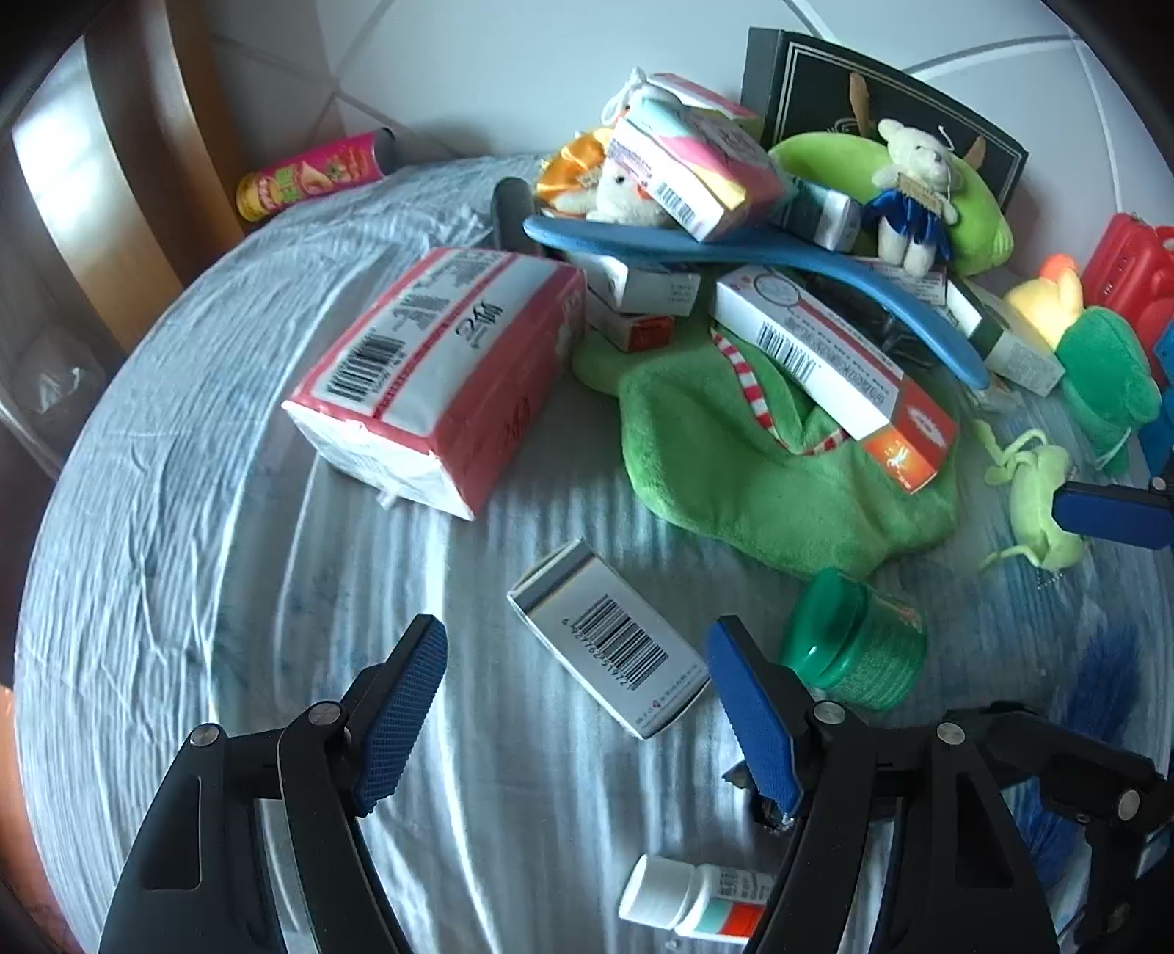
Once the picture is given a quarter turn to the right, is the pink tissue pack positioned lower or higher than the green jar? higher
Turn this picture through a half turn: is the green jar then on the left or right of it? left
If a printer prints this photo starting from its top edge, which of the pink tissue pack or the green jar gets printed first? the pink tissue pack
